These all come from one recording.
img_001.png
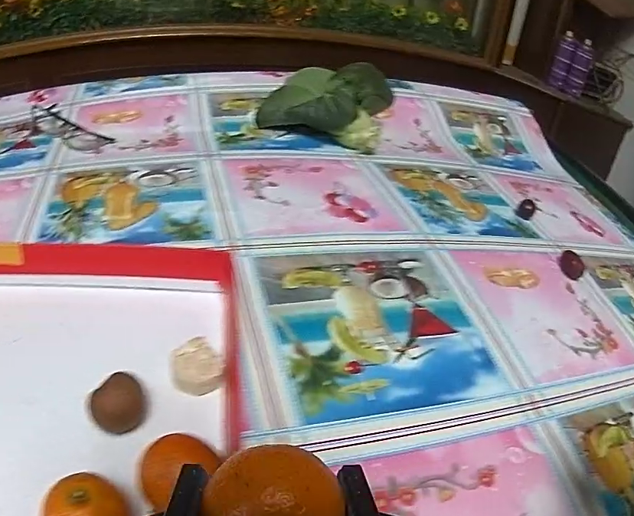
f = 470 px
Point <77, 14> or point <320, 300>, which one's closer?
Point <320, 300>

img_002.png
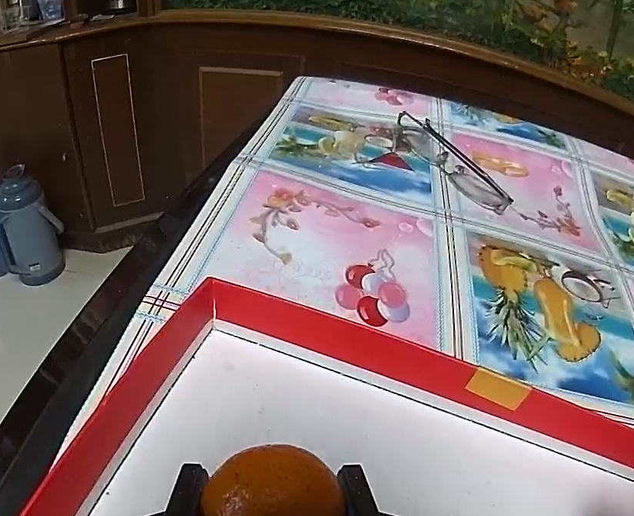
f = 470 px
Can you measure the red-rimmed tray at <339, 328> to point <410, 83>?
About 40.4 inches

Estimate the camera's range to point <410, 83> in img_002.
About 42.3 inches

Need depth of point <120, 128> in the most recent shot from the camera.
About 47.0 inches

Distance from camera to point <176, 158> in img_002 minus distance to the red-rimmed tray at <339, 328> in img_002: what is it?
About 44.4 inches

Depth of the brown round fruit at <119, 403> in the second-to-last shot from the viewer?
About 6.4 inches

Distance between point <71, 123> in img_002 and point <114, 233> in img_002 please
About 15.4 inches

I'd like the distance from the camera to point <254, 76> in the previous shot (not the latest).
About 21.1 inches

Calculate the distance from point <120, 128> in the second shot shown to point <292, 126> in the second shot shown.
About 39.1 inches

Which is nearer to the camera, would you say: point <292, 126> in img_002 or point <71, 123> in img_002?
Point <292, 126> in img_002

